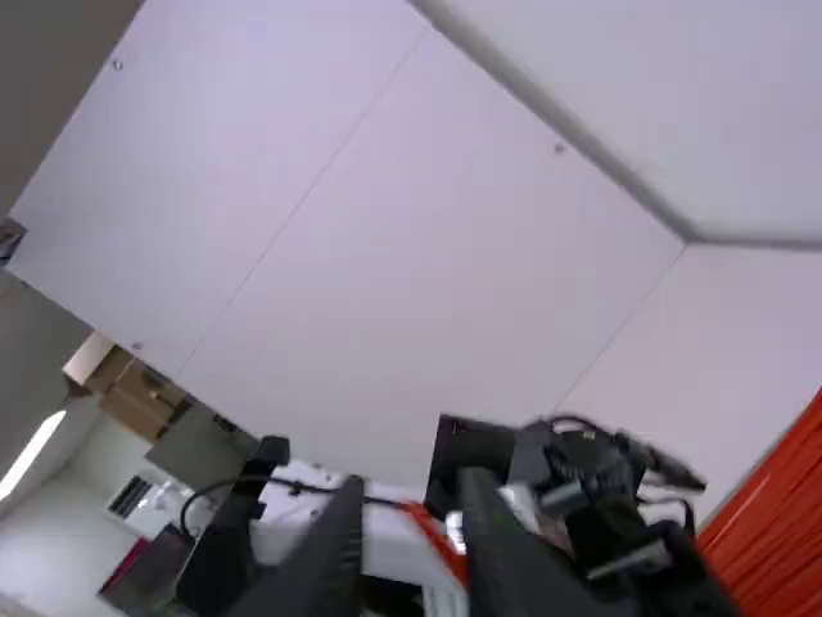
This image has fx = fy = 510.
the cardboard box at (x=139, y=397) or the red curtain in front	the red curtain
